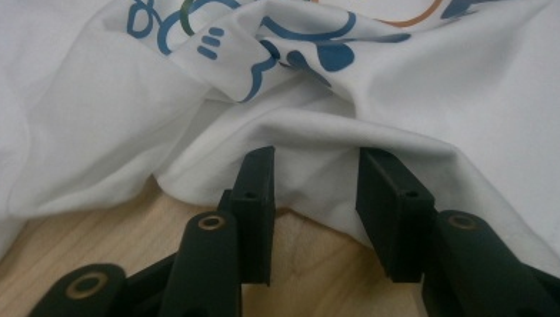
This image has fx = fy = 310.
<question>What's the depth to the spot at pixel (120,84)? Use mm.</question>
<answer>97 mm</answer>
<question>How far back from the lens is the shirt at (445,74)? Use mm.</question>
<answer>134 mm</answer>
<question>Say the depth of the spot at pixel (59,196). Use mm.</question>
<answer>91 mm</answer>
